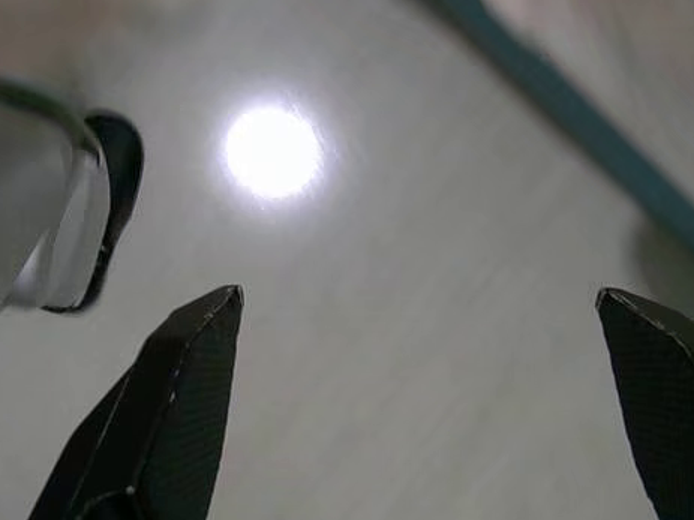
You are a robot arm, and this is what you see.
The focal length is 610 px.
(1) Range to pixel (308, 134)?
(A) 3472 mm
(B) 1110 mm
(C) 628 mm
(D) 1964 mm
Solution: C
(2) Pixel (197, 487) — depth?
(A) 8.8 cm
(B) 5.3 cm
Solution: A
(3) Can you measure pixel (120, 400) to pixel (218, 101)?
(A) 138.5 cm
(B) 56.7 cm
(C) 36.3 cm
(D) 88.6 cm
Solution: B
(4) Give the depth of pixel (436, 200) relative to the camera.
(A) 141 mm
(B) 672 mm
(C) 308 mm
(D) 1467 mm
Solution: B
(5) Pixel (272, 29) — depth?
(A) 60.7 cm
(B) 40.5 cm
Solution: A
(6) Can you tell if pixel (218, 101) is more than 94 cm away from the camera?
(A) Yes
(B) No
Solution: B
